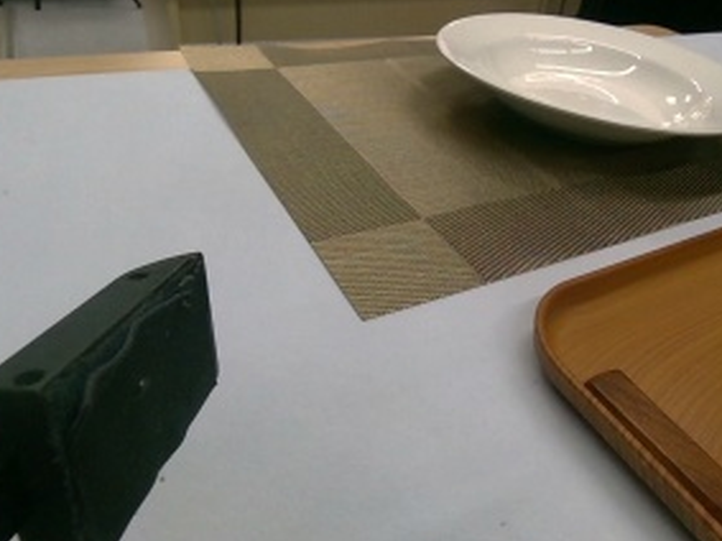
### Give me the depth of the placemat near (417, 177). (Unit: centimeters) Number only.
28.6

### What's the depth of the spot at pixel (361, 111) in this frame, in centimeters? Number only.
34.7

### 76 cm: is the plate near (600, 72) farther than that from the camera?
no

